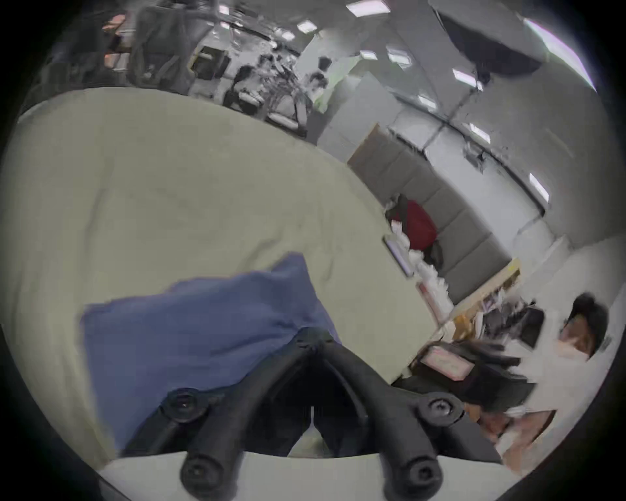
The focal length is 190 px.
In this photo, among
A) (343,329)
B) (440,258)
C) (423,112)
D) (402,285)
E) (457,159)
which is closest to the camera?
(343,329)

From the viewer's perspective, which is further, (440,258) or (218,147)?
(440,258)

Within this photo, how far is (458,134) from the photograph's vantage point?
166.97 inches

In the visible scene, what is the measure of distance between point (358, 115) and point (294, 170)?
293.4 cm

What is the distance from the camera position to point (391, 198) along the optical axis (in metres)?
0.852

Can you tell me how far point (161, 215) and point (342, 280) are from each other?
0.304 meters

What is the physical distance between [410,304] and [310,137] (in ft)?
11.197

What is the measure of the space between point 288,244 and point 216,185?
0.554 feet

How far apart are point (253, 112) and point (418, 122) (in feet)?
20.516

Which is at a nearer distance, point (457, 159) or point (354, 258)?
point (354, 258)

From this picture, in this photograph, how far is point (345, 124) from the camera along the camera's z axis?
8.629ft

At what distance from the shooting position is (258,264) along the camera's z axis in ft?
0.791

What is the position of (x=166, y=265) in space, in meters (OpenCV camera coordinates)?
(-0.159, 0.015, 0.160)

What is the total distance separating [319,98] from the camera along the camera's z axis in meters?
2.599

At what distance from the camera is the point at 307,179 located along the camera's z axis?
22.32 inches

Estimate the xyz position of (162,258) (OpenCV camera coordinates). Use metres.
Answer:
(-0.167, 0.008, 0.160)

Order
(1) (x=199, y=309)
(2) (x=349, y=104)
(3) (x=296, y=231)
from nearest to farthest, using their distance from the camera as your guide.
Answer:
1. (1) (x=199, y=309)
2. (3) (x=296, y=231)
3. (2) (x=349, y=104)

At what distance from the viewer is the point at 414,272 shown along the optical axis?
1.989 ft

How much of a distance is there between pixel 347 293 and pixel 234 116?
34.45 inches

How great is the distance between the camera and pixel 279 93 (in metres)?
2.637

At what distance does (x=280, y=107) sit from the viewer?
2854mm

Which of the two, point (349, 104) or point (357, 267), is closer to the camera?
point (357, 267)

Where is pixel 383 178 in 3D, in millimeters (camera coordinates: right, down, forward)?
(405, -420, 979)
